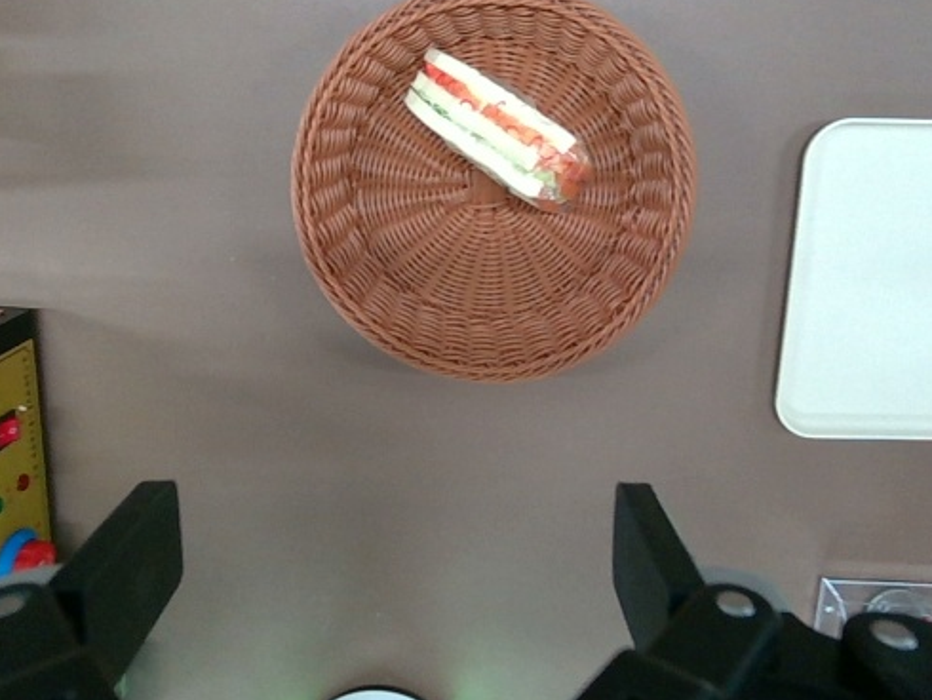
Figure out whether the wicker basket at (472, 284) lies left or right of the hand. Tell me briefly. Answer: Right, no doubt.
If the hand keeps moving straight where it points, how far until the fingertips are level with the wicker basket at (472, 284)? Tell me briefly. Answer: About 43cm.
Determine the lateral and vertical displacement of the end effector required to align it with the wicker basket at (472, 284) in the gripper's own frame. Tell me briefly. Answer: It's 3cm right and 4cm down.
